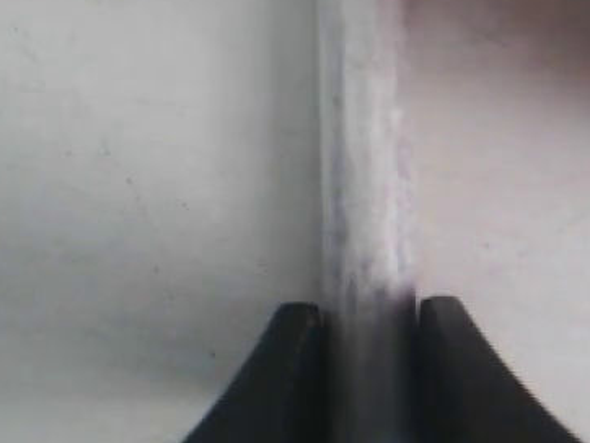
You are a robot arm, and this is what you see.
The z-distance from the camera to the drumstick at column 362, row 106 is 4.7 inches.
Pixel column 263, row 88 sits 5.0 inches from the camera.
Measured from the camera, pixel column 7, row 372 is 5.5 inches away.
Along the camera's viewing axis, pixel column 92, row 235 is 5.3 inches out.
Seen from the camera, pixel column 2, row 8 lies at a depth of 5.1 inches.
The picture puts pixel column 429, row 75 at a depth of 4.8 inches.
